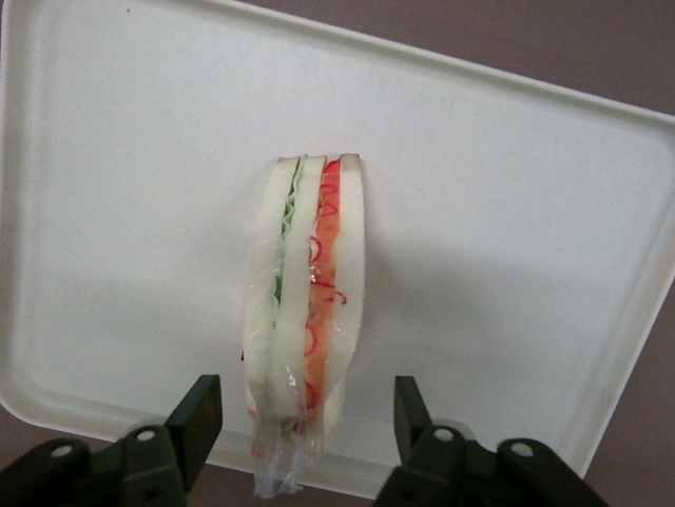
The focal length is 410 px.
distance the sandwich at (325, 254) and the spot at pixel (155, 400)
I need it in centimeters. Answer: 17.0
distance the spot at pixel (82, 414) and the spot at pixel (219, 116)
I need it in centimeters. Answer: 21.1
distance the spot at pixel (577, 373) and the spot at pixel (517, 240)
I need it in centimeters. Answer: 9.5
